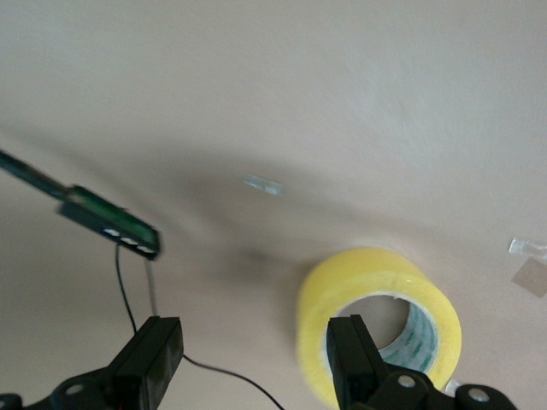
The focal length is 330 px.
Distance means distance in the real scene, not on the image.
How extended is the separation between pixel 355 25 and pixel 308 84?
5.0 cm

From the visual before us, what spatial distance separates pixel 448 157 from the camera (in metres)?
0.239

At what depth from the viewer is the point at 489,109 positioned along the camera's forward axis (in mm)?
231

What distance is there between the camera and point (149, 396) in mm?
119

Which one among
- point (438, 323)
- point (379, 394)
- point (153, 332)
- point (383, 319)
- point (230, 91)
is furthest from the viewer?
point (383, 319)

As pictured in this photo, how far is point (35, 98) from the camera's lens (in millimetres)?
243

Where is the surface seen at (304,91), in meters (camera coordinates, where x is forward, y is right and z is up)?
(0.234, 0.020, 0.083)

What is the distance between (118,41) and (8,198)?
15.2cm

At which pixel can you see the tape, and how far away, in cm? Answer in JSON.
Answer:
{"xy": [377, 285], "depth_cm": 20.4}

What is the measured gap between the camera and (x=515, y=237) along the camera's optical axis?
0.249m

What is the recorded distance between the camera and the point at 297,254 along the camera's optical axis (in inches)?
10.25

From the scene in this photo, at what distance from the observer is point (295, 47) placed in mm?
228

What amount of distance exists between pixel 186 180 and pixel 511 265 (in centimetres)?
25.9

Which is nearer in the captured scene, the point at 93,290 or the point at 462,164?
the point at 462,164

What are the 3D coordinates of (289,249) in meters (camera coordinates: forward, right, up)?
(0.260, 0.010, -0.032)

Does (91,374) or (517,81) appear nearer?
(91,374)

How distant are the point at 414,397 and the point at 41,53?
302 millimetres

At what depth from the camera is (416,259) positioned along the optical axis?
0.257 metres
